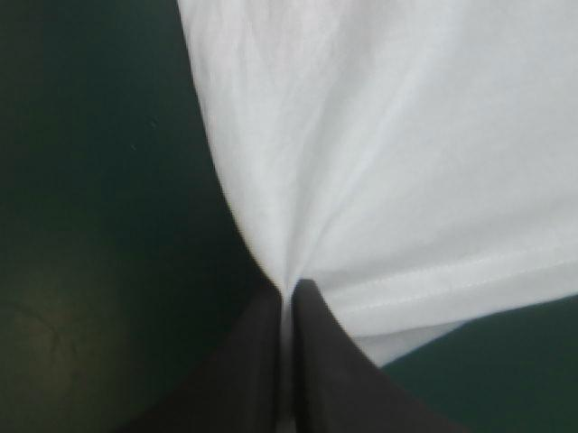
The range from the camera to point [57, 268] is 17.9 centimeters.
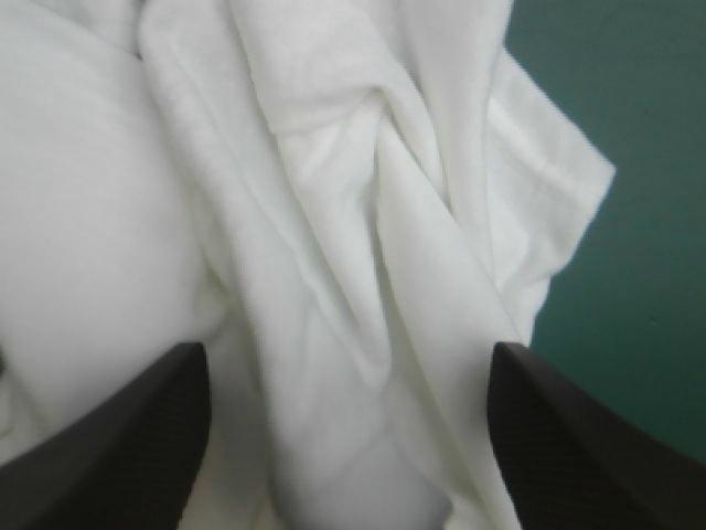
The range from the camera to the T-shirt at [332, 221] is 14.4 centimeters.
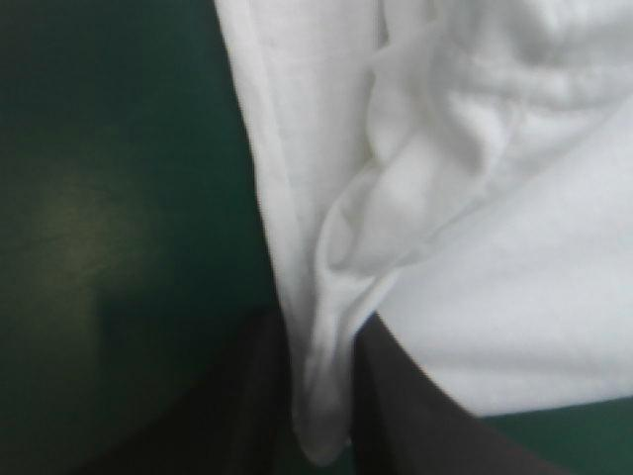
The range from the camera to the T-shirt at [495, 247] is 11.3 centimeters.
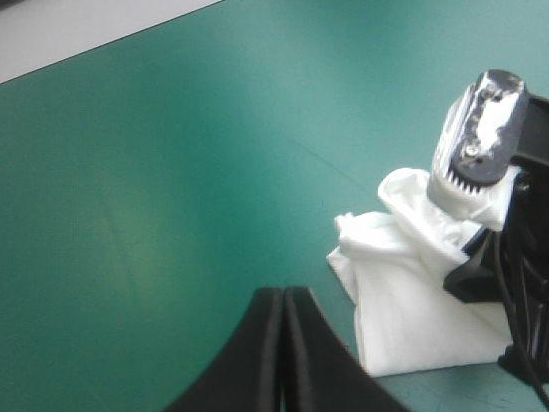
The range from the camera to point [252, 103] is 51.8 centimeters.
